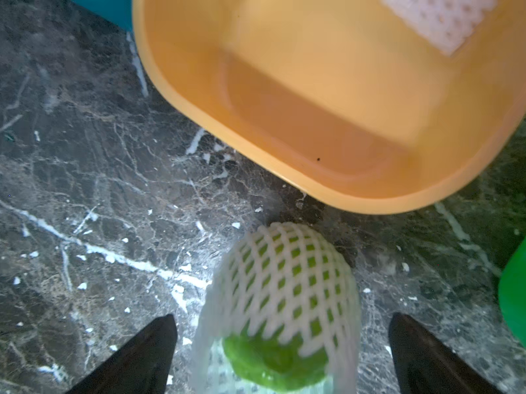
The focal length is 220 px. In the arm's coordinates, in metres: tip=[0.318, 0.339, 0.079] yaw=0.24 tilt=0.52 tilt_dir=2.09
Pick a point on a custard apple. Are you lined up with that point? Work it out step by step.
Custard apple: at (283, 299)
Going straight down, the gripper lands at: (280, 328)
Gap right in the picture ≈ 0.001 m
Gap up in the picture ≈ 0.012 m
Picture right, in the arm's axes = (cos(yaw), sin(yaw)) = (cos(0.24), sin(0.24)) = (0.971, 0.238)
Picture up, in the arm's axes = (-sin(yaw), cos(yaw)) = (-0.238, 0.971)
Move = gap right × picture right + gap up × picture up = 0.001 × (0.971, 0.238) + 0.012 × (-0.238, 0.971) = (-0.002, 0.012) m
Goal = tip + move = (0.318, 0.339) + (-0.002, 0.012) = (0.316, 0.351) m
Distance to move = √((-0.002)² + 0.012²) = 0.012 m
Lined up (within 0.02 m)? 0.012 < 0.02, so yes
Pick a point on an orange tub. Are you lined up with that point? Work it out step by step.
Orange tub: at (369, 205)
Going straight down, the gripper lands at: (280, 328)
Gap right in the picture ≈ 0.035 m
Gap up in the picture ≈ 0.050 m
Picture right, in the arm's axes = (cos(yaw), sin(yaw)) = (cos(0.24), sin(0.24)) = (0.971, 0.238)
Picture up, in the arm's axes = (-sin(yaw), cos(yaw)) = (-0.238, 0.971)
Move = gap right × picture right + gap up × picture up = 0.035 × (0.971, 0.238) + 0.050 × (-0.238, 0.971) = (0.022, 0.057) m
Goal = tip + move = (0.318, 0.339) + (0.022, 0.057) = (0.340, 0.396) m
Distance to move = √(0.022² + 0.057²) = 0.061 m
Lined up (within 0.02 m)? 0.061 ≥ 0.02, so no
